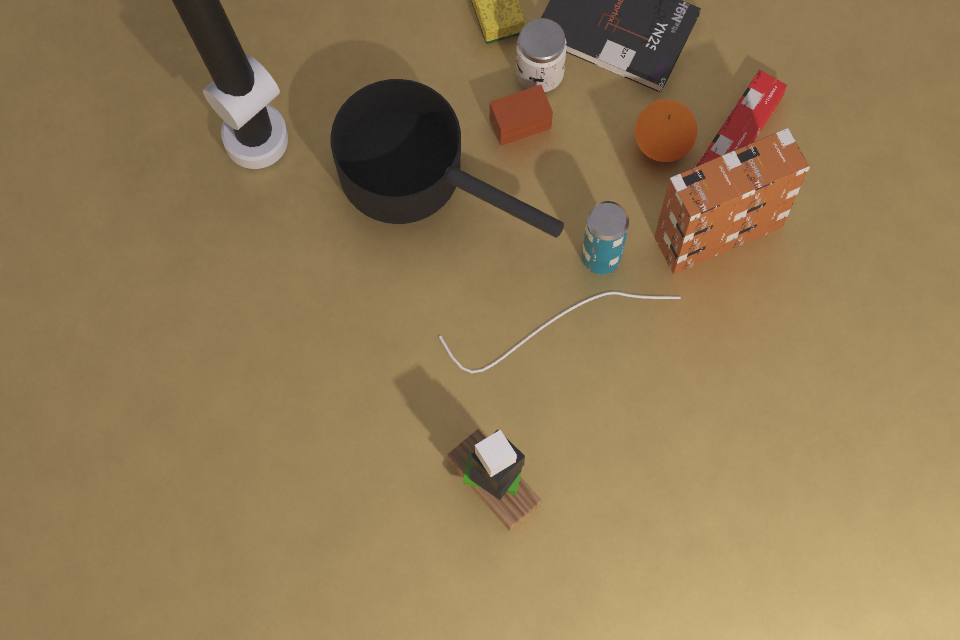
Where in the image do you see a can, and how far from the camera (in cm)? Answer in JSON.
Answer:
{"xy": [605, 237], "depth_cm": 212.6}

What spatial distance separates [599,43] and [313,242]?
0.479 meters

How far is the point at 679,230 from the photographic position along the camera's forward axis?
213.1 cm

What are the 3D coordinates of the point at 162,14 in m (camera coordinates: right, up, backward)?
(-0.443, 0.426, -2.375)

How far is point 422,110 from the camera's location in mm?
2303

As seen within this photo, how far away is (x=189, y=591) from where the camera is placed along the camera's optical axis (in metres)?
2.122

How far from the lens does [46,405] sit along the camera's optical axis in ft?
7.212

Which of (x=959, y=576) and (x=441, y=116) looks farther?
(x=441, y=116)

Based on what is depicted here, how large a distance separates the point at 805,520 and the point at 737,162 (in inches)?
18.12

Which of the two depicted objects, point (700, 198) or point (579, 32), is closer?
point (700, 198)

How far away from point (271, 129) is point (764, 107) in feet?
2.169

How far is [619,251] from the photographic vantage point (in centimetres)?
218.5

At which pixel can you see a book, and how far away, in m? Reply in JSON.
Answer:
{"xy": [626, 35], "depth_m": 2.339}

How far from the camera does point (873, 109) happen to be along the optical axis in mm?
2325

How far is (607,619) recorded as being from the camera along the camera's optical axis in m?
2.109

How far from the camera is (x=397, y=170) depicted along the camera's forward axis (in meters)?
2.295

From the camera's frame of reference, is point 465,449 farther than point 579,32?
No

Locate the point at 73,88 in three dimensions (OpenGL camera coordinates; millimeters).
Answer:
(-558, 318, -2340)

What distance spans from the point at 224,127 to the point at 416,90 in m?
0.264
